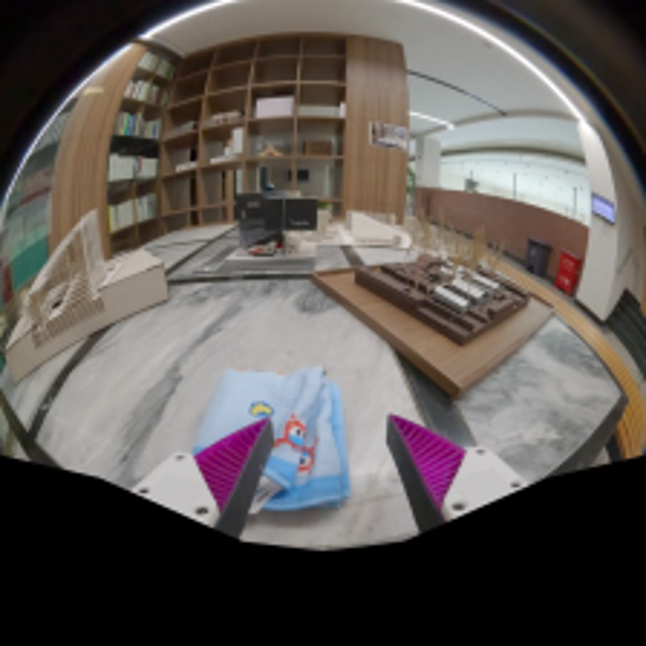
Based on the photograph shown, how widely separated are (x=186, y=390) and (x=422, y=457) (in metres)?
0.275

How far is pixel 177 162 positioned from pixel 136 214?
1.172m

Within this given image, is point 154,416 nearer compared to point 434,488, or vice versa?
point 434,488

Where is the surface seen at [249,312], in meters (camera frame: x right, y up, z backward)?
(-0.136, 0.017, -0.451)

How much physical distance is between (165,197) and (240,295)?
9.659ft

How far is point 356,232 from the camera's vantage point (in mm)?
1113

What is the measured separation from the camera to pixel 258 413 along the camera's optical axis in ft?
0.667

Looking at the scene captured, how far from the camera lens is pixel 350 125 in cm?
207.9

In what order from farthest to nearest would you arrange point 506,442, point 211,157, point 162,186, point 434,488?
point 211,157 > point 162,186 > point 506,442 > point 434,488

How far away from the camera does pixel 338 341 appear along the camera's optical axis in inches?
14.71

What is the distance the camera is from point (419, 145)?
544.3 centimetres

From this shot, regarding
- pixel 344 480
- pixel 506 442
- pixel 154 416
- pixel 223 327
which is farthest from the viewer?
pixel 223 327

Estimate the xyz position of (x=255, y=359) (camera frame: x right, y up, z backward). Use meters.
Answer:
(-0.093, -0.050, -0.332)

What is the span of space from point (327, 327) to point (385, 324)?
96mm

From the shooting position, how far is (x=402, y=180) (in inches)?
94.70

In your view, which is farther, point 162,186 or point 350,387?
point 162,186

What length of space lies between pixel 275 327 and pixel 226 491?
0.339 m

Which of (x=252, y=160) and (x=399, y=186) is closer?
(x=252, y=160)

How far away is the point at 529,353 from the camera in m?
0.341

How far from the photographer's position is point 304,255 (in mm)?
771

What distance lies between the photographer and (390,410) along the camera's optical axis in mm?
257

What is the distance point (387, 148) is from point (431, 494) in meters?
2.991

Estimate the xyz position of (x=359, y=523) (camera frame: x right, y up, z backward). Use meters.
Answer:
(0.028, -0.158, -0.148)
